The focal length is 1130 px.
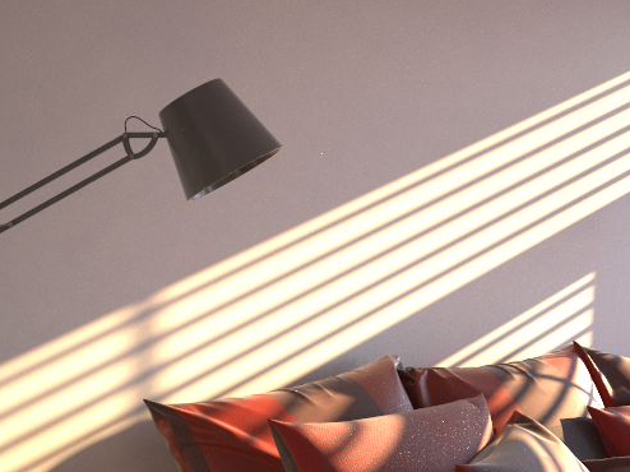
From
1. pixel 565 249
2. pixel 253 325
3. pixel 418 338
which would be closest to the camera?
pixel 253 325

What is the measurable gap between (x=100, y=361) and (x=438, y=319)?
1.03 meters

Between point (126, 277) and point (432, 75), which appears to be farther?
point (432, 75)

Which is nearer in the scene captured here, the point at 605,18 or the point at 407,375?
the point at 407,375

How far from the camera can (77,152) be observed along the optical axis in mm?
2490

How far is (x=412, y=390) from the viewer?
9.18 feet

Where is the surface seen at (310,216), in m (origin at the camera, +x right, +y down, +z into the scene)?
(-0.01, -0.05, 2.87)

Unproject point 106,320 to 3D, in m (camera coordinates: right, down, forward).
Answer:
(-0.47, 0.19, 2.53)

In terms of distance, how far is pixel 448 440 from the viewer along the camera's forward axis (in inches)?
96.7

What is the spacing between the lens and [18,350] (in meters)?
2.41

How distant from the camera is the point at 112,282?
254 cm

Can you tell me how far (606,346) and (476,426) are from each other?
1113 millimetres

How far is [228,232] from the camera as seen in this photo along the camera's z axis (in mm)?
2726

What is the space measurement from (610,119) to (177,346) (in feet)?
5.40

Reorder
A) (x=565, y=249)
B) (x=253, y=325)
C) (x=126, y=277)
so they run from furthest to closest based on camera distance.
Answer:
(x=565, y=249) > (x=253, y=325) > (x=126, y=277)

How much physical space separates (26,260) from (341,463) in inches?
31.8

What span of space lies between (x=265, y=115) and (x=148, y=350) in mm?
640

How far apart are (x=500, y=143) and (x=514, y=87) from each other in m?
0.17

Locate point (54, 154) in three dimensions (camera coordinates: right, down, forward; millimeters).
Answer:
(-560, -172, 2458)

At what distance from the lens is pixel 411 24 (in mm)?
3060

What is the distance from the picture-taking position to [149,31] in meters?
2.60

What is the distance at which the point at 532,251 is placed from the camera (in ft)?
11.0

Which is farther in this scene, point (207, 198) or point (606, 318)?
point (606, 318)
